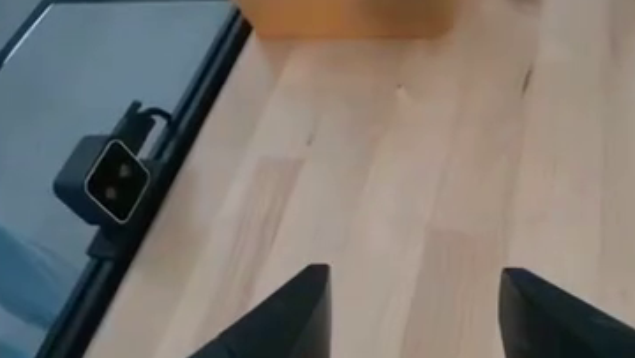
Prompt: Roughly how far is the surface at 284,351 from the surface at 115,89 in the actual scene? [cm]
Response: 189.6 cm.

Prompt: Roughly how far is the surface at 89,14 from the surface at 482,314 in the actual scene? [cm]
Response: 217.7 cm.

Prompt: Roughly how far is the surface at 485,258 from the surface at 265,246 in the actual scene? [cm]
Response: 13.3 cm.

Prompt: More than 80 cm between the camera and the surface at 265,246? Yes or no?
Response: No.

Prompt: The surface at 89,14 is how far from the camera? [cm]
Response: 215.8 cm.

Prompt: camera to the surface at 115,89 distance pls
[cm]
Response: 184.1 cm.

